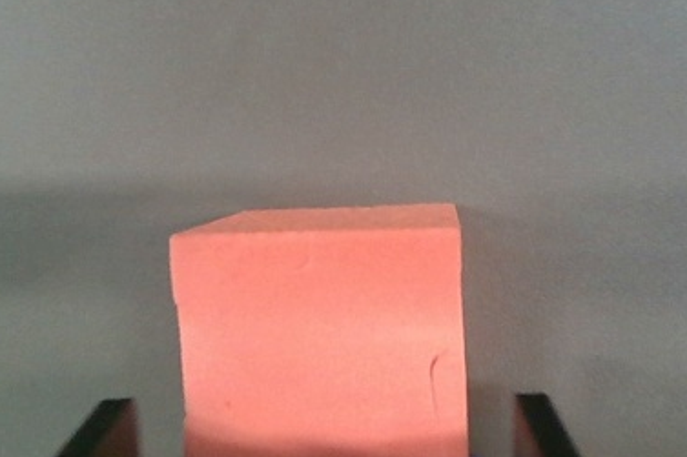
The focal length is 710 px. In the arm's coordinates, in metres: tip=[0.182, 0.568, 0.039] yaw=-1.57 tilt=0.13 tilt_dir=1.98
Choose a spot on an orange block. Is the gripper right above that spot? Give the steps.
Orange block: pixel (319, 372)
Where the gripper would land: (327, 410)
Gap right in the picture ≈ 0.002 m
Gap up in the picture ≈ 0.020 m
Picture right, in the arm's axes = (cos(yaw), sin(yaw)) = (cos(-1.57), sin(-1.57)) = (0.001, -1.000)
Picture up, in the arm's axes = (-sin(yaw), cos(yaw)) = (1.000, 0.001)
Move = gap right × picture right + gap up × picture up = 0.002 × (0.001, -1.000) + 0.020 × (1.000, 0.001) = (0.020, -0.002) m
Target = tip + move = (0.182, 0.568) + (0.020, -0.002) = (0.202, 0.566) m
Length of the move = √(0.020² + (-0.002)²) = 0.02010 m
Lined up (within 0.02 m)? 0.02010 ≥ 0.02, so no
